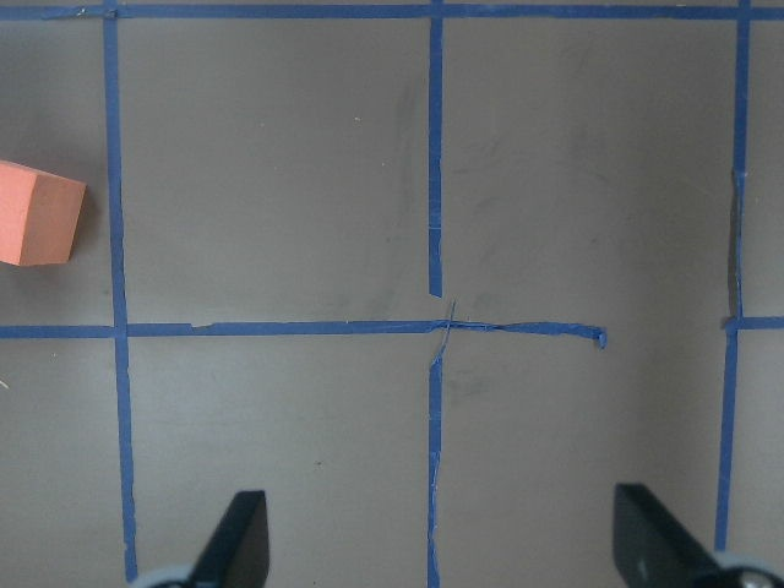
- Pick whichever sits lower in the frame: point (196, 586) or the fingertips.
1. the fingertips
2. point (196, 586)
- 2. point (196, 586)
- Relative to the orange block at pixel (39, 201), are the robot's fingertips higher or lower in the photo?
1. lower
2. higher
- 1. lower
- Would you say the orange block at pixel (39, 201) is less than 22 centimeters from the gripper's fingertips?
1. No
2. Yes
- 1. No
